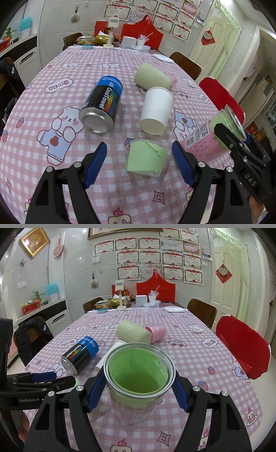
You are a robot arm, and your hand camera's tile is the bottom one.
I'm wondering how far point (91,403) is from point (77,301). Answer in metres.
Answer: Roughly 1.593 metres.
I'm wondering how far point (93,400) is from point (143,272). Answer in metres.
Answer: Roughly 1.316 metres.
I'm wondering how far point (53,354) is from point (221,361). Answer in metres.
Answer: Roughly 0.605 metres.
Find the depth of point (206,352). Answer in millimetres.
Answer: Roughly 307 millimetres.
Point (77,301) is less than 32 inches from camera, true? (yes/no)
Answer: No.
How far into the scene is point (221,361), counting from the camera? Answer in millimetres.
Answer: Roughly 260 millimetres.
